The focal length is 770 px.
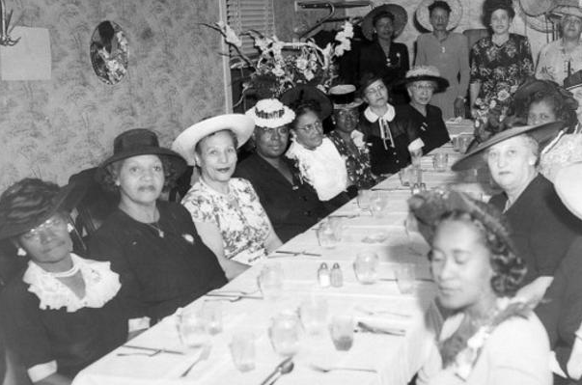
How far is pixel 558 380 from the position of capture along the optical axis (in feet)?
7.79

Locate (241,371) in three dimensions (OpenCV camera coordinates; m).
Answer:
(-0.13, 0.48, 2.05)

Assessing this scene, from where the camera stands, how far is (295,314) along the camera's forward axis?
7.77 ft

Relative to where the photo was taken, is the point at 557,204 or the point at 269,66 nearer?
the point at 557,204

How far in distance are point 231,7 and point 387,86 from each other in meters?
2.01

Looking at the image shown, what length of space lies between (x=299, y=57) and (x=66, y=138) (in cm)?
251

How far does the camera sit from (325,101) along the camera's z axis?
5096 mm

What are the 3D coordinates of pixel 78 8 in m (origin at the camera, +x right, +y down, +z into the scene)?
(-1.35, -1.17, 4.91)

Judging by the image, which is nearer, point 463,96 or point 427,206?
point 427,206

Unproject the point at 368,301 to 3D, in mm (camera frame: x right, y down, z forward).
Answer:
(254, 358, 2519)

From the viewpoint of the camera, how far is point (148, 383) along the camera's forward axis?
79.8 inches

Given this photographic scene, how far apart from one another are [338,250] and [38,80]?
2354mm

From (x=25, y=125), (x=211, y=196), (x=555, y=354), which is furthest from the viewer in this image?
(x=25, y=125)

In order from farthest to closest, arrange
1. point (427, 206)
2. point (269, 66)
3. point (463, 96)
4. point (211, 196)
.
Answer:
point (463, 96), point (269, 66), point (211, 196), point (427, 206)

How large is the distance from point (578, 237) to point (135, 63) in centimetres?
383

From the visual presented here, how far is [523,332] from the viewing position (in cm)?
172

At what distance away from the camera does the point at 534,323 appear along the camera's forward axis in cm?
175

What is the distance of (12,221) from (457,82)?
6716 millimetres

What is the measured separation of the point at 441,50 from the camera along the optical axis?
8.50 meters

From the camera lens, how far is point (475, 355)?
1.78 m

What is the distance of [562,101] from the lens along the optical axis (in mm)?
3906

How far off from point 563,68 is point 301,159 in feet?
11.7
